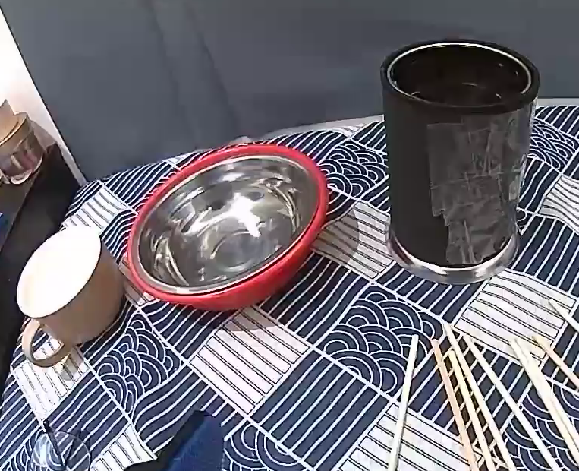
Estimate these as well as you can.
[request] Please tell me the depth of the spot at column 545, row 298 as seen from the camera.
[A] 152 millimetres
[B] 321 millimetres
[C] 678 millimetres
[D] 1428 millimetres
[reply] B
[request] does the spot at column 350, row 425 exceed 400 millimetres in distance from the camera
[A] No
[B] Yes
[reply] A
[request] The spot at column 451, row 352 — depth?
[A] 685 millimetres
[B] 1502 millimetres
[C] 313 millimetres
[D] 143 millimetres
[reply] C
[request] Which is closest to the camera between the spot at column 316, row 265 and the spot at column 39, row 83?
[A] the spot at column 39, row 83
[B] the spot at column 316, row 265
[reply] B
[request] If I'm looking through this camera, how far away is the spot at column 247, row 333?
[A] 370 millimetres
[B] 205 millimetres
[reply] A
